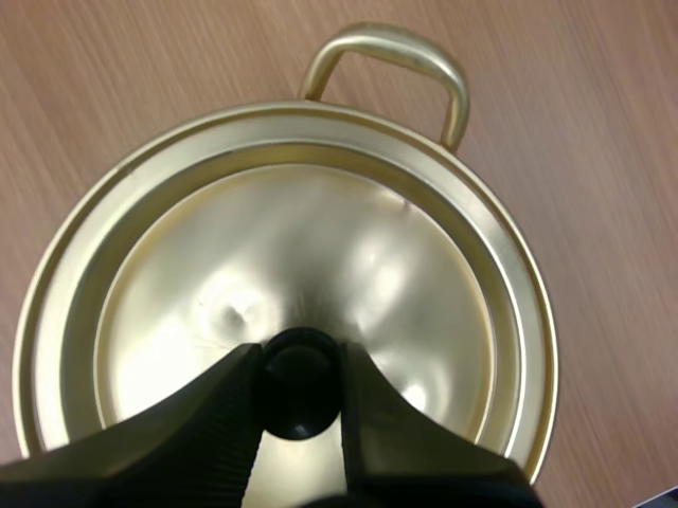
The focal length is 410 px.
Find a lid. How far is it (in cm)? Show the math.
Position in the image: (267, 219)
Edge pixels: (38, 270), (546, 296)
Apparent size = √((546 − 38)² + (296 − 270)²) = 509 px
Physical size ≈ 17.2 cm
Depth = focal length × physical size ÷ apparent size = 410 × 17.2 ÷ 509 = 13.9 cm
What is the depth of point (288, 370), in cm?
11.4
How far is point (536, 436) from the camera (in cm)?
14.3
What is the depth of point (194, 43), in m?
0.20
